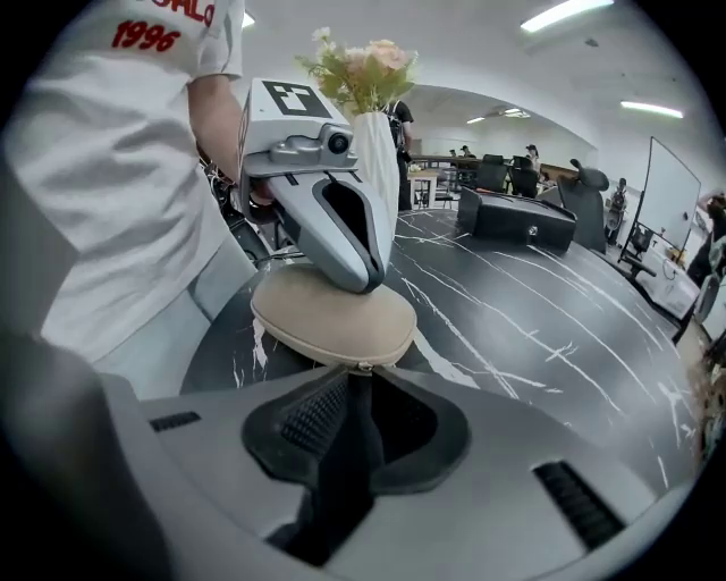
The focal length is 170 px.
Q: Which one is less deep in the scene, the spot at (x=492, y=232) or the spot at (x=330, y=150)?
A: spot at (x=330, y=150)
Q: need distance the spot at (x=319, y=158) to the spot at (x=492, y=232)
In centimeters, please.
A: 33.0
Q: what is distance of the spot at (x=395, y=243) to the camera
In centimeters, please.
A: 30.8
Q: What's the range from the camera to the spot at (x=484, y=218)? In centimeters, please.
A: 26.8
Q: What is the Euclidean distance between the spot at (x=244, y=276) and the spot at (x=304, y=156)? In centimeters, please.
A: 22.3
